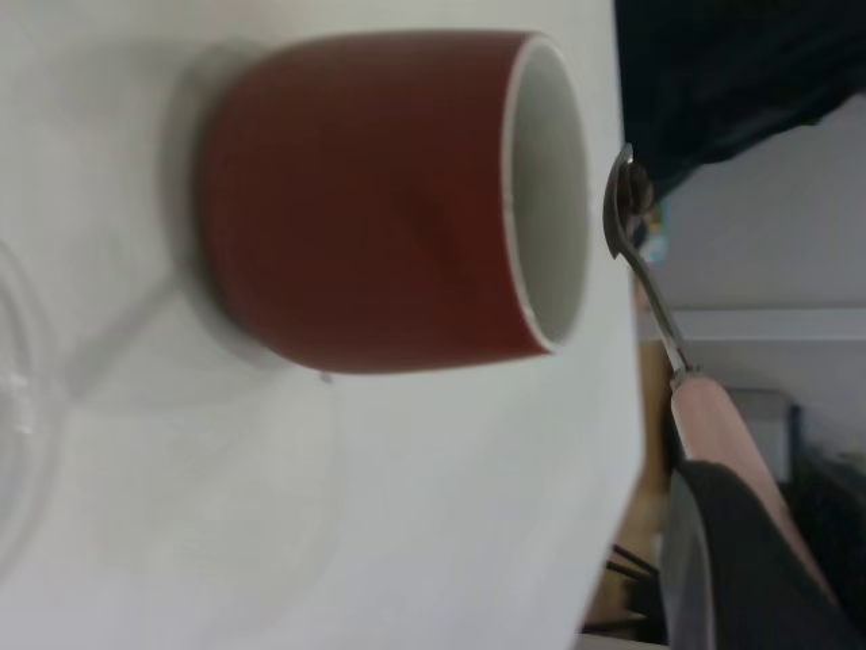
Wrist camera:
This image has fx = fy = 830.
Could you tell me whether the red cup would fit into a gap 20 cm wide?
Yes
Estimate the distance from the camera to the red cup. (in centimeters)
18.8 cm
